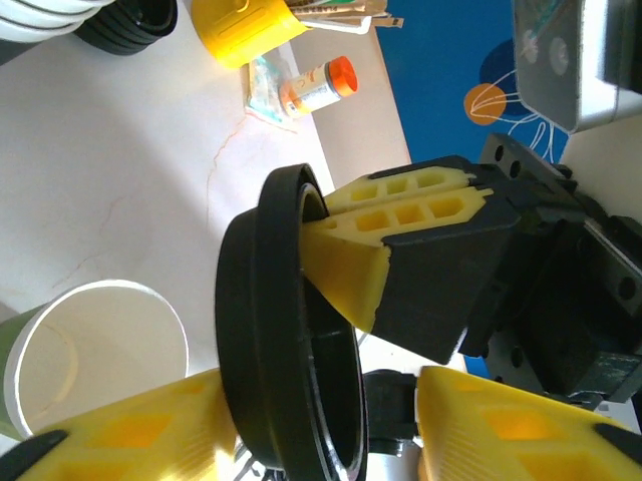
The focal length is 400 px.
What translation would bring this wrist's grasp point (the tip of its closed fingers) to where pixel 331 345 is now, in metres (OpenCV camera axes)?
(0.002, 0.002, 0.044)

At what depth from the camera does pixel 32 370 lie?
25.4 cm

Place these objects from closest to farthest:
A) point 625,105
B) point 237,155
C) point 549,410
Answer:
point 549,410
point 625,105
point 237,155

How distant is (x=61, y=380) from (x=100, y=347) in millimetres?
46

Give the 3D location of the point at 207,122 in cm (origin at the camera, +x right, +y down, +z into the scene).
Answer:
(-12.8, -13.2, 44.1)

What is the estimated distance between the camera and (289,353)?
75 millimetres

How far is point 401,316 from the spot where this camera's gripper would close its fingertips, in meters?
0.040

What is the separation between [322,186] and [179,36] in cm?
30.5

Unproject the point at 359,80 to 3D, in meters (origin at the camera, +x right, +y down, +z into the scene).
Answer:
(0.065, -0.273, 0.674)

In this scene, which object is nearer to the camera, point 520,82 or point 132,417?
point 132,417

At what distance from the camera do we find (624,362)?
10.0 cm

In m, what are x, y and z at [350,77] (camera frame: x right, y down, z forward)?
(0.041, -0.227, 0.550)

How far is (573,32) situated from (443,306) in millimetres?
81

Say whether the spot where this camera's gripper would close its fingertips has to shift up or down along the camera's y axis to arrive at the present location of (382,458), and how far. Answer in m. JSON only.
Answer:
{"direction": "down", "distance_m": 0.319}

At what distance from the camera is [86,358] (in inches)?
10.52

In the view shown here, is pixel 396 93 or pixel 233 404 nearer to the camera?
pixel 233 404

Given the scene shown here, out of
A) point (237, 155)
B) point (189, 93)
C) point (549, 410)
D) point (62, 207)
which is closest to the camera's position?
point (549, 410)

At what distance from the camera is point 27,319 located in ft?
0.619

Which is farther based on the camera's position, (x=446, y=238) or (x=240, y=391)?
(x=446, y=238)

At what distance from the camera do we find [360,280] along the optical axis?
0.394 feet

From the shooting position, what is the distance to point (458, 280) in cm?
11.6

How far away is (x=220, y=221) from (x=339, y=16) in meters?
0.251

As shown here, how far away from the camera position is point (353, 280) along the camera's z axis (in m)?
0.122

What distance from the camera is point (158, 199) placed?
0.367 metres

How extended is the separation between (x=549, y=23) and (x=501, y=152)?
56mm

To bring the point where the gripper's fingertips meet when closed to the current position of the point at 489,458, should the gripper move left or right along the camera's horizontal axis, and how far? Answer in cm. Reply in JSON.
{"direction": "right", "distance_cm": 2.2}

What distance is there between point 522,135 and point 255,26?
0.420 m
